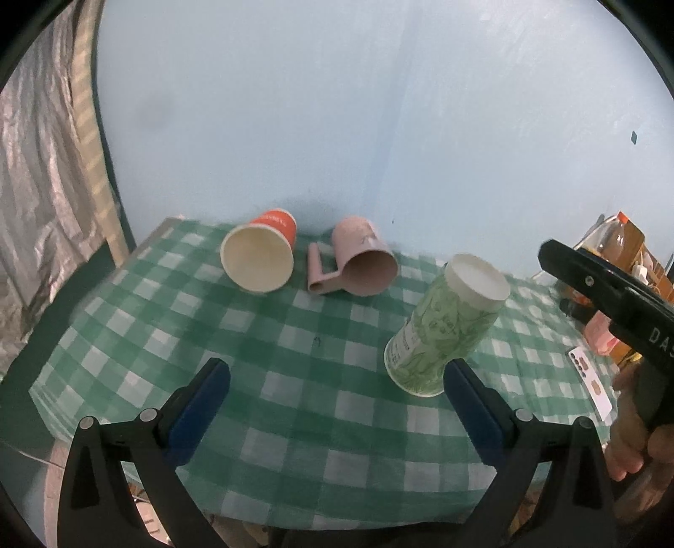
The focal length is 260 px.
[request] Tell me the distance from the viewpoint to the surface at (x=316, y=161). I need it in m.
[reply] About 0.349 meters
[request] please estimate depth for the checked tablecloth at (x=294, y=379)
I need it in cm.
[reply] About 23.1 centimeters
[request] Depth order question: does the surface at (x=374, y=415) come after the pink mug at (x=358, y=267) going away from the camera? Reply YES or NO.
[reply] NO
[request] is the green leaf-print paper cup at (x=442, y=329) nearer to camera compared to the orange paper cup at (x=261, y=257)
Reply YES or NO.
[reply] YES
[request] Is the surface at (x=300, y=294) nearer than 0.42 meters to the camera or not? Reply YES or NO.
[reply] YES
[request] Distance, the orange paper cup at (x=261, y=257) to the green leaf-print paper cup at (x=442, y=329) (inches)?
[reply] About 8.3 inches
